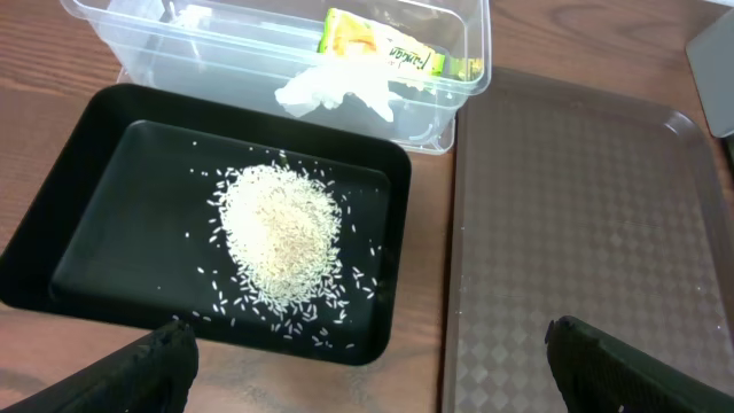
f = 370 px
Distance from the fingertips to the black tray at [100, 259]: 291 mm.
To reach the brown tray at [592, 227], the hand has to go right.
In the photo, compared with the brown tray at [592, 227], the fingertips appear lower.
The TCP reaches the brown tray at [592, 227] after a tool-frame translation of 226 mm right, 112 mm down and 258 mm forward.
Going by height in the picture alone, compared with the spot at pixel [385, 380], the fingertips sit higher.
